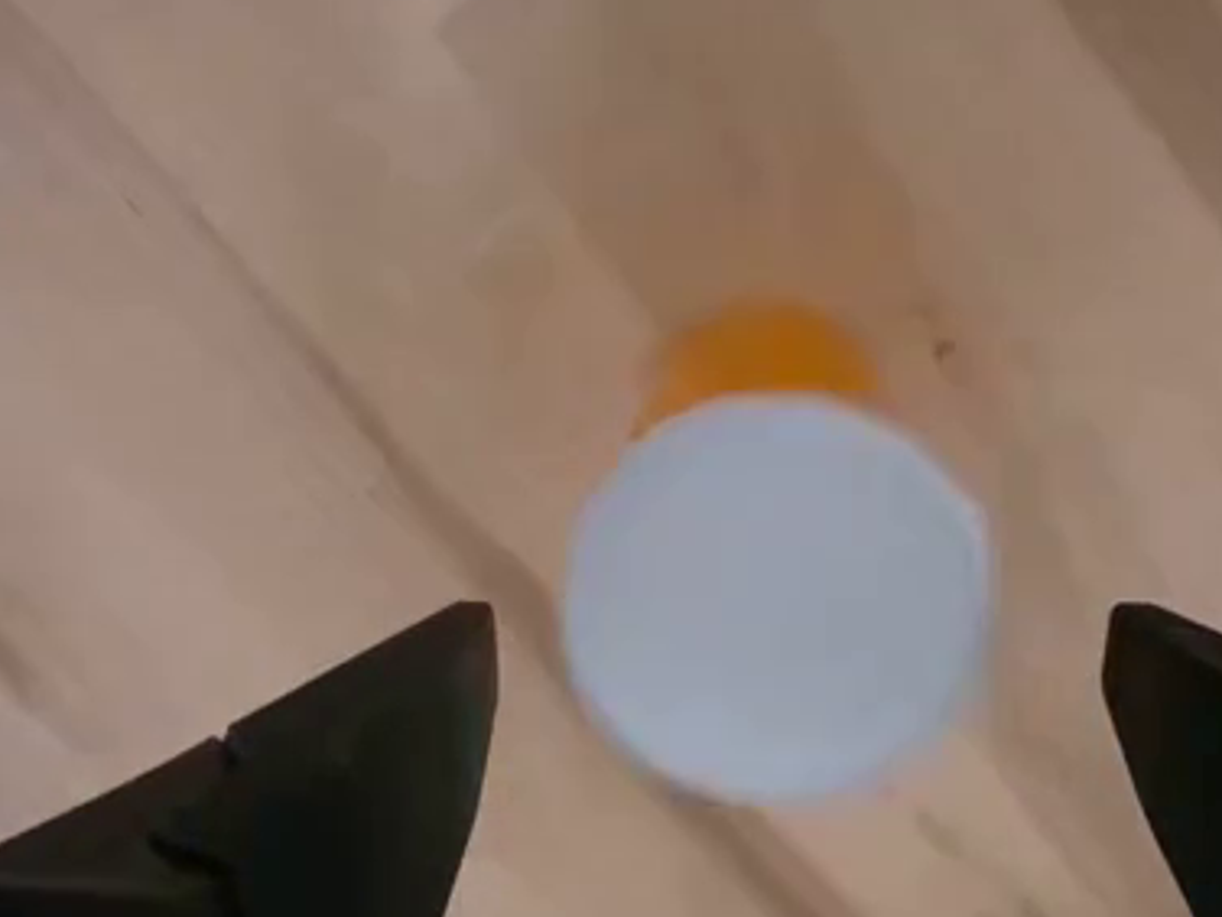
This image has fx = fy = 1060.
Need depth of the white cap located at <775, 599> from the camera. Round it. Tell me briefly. 11 centimetres, roughly.
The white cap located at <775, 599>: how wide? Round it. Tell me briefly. I'd say 4 centimetres.
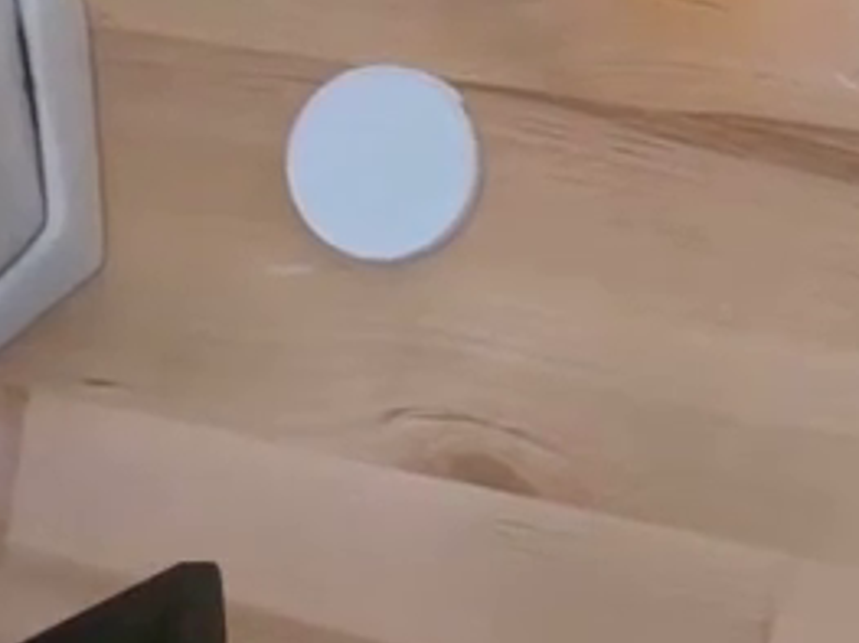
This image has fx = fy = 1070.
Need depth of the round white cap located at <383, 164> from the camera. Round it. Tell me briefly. 25 centimetres, roughly.
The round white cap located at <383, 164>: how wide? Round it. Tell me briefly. I'd say 5 centimetres.
